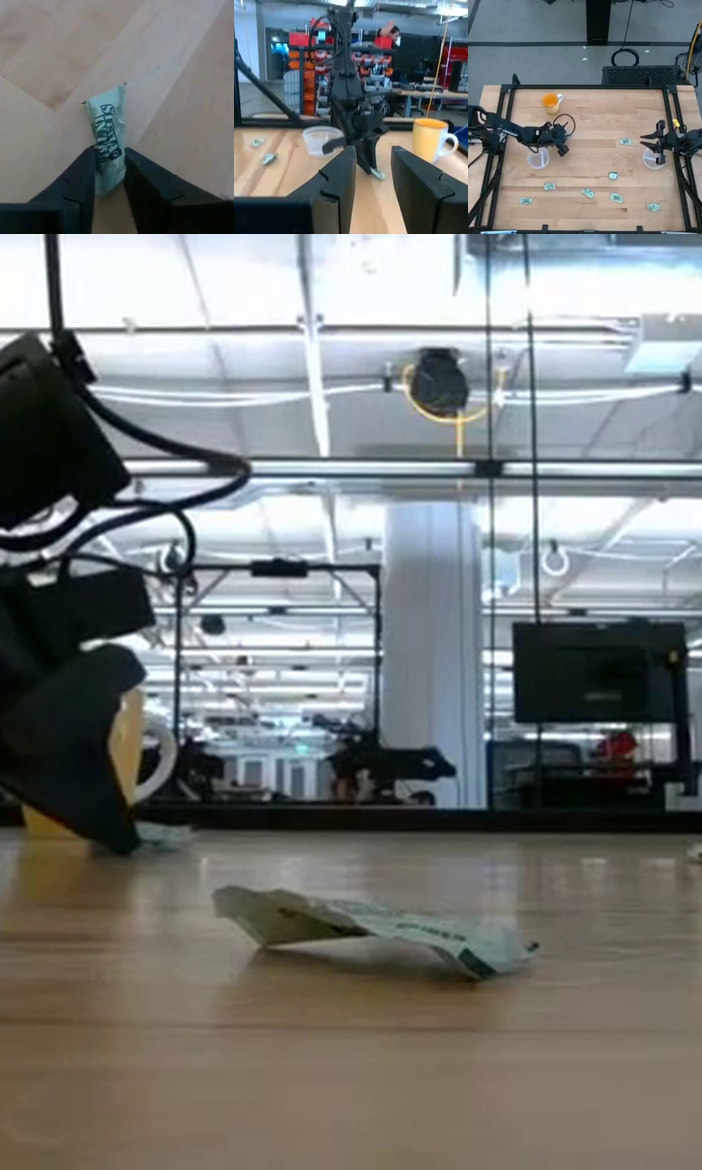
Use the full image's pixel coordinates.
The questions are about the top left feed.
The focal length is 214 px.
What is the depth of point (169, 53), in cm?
12.7
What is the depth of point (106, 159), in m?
0.099
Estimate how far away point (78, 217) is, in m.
0.050
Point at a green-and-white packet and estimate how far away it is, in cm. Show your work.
Location: (106, 131)
Opposite edges: (104, 92), (104, 194)
Size in the image = 194 - 92 = 102 px
Real size: about 4.9 cm
Depth = focal length * real size / size in the image = 214 * 4.9 / 102 = 10.3 cm
